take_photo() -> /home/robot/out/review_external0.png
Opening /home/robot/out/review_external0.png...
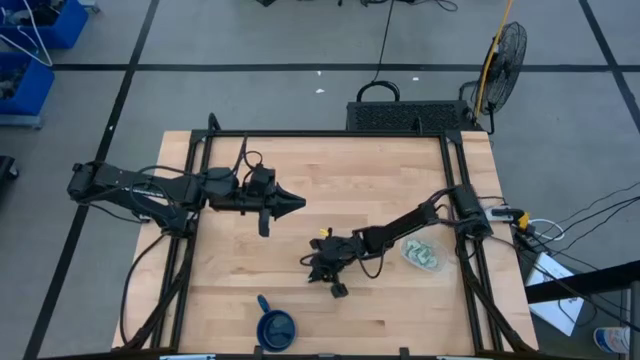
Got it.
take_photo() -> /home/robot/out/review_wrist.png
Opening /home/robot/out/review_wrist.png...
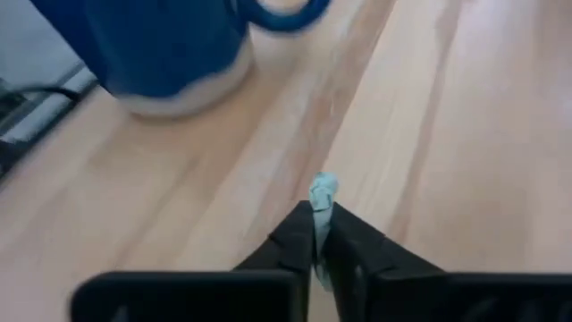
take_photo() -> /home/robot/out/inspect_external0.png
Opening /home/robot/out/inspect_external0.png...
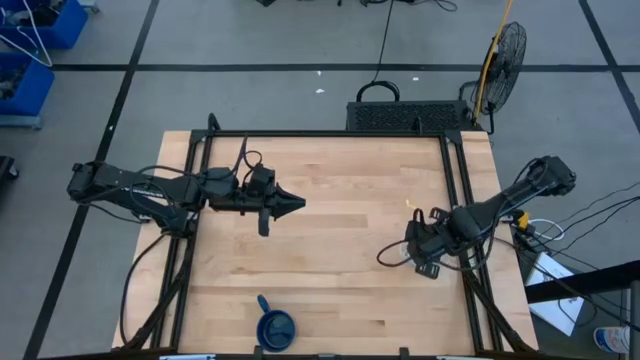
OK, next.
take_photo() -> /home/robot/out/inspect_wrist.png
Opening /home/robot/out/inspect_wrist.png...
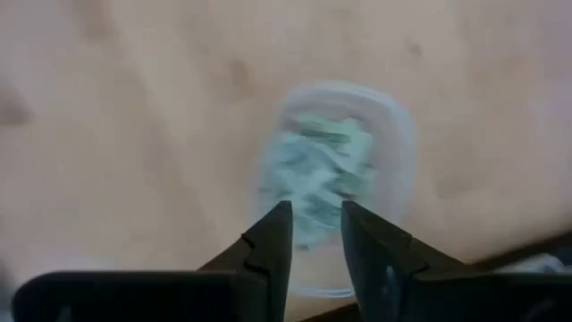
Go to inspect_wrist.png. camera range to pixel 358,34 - 8.4 inches
